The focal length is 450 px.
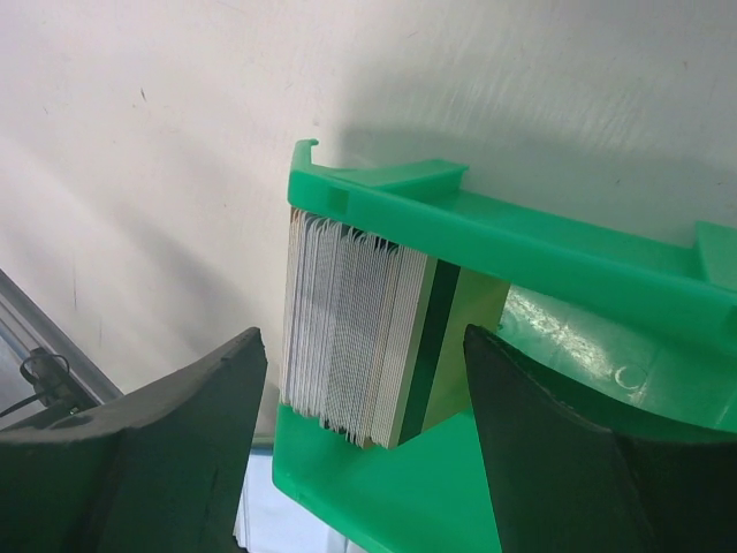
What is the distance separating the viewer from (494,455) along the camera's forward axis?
0.117 meters

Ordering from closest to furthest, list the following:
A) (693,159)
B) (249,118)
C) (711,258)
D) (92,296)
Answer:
(711,258)
(693,159)
(249,118)
(92,296)

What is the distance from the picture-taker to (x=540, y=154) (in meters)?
0.159

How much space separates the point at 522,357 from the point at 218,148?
0.669 ft

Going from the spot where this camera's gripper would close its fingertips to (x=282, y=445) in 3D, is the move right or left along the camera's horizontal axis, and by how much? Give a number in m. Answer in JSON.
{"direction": "left", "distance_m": 0.032}

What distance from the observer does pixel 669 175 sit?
14.0 cm

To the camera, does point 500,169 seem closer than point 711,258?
No

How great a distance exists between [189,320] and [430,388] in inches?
8.21

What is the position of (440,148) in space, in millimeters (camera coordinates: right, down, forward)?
(28, -52, 178)

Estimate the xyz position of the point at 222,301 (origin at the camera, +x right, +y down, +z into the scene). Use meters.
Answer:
(-0.094, 0.013, 0.291)

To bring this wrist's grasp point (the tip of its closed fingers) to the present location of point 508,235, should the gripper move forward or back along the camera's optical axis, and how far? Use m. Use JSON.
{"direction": "back", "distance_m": 0.048}

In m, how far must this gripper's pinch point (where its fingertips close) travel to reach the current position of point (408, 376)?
0.024

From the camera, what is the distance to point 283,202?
0.236 m

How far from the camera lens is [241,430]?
0.119m

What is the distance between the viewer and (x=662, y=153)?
14.0cm

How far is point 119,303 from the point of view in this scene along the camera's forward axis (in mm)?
362

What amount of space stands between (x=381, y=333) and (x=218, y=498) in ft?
0.240

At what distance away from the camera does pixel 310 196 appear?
0.125 metres

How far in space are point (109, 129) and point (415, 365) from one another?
269 millimetres

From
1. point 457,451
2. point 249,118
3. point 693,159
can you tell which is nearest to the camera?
point 693,159

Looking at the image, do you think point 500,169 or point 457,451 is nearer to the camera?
point 500,169

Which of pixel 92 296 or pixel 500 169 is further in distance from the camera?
pixel 92 296

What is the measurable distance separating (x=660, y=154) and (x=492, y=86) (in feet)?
0.195

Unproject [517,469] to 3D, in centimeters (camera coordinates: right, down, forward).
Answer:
(3.3, 4.2, 9.9)

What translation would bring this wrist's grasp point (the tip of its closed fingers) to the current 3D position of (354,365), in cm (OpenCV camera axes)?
(-0.4, 1.4, 1.6)

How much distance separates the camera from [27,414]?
475mm
